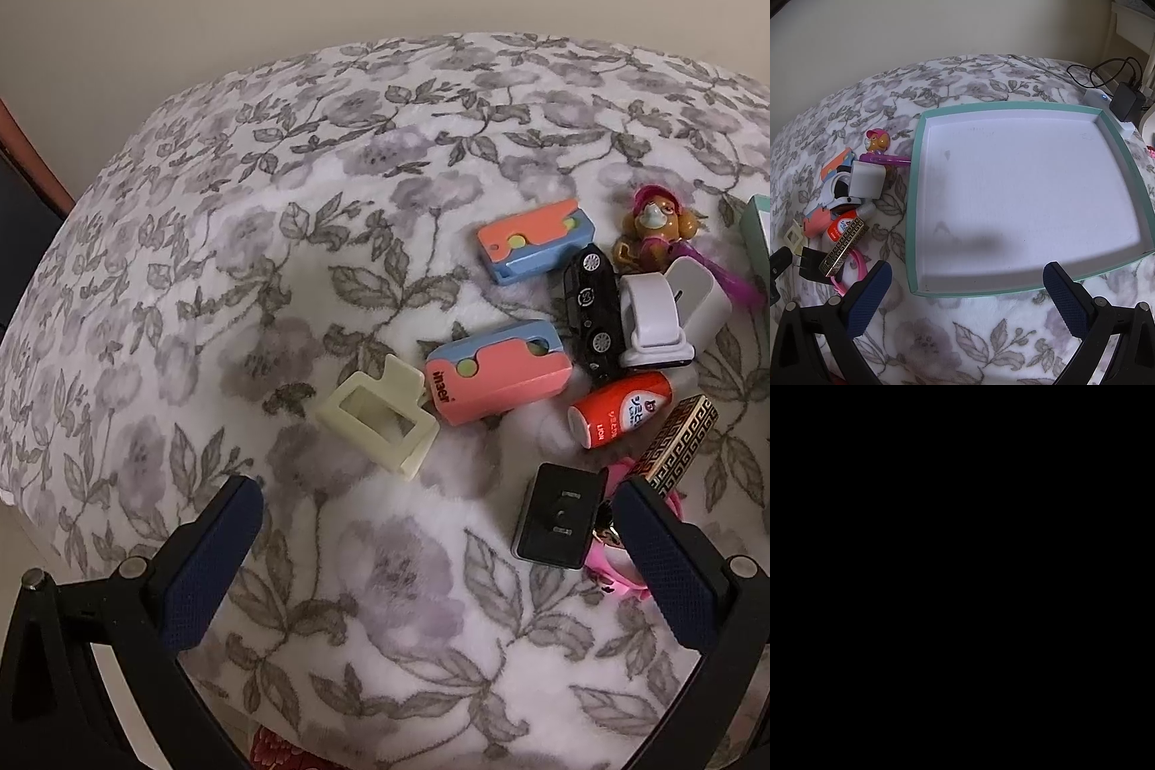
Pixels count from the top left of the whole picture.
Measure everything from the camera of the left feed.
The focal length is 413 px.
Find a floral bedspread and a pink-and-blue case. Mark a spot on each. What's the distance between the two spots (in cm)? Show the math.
Floral bedspread: pixel (371, 181), depth ~ 29.3 cm
Pink-and-blue case: pixel (498, 380), depth ~ 19.5 cm
Gap across the image ~ 16.6 cm
Depth gap = 29.3 - 19.5 = 9.8 cm
Distance = sqrt(gap across the image**2 + depth gap**2) = sqrt(16.6**2 + 9.8**2) = 19.3 cm
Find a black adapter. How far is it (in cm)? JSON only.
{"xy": [562, 514], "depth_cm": 13.6}
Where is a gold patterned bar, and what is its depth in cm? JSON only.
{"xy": [680, 444], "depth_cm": 15.3}
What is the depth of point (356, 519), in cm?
19.7
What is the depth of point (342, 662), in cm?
16.4
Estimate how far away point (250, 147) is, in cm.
36.3
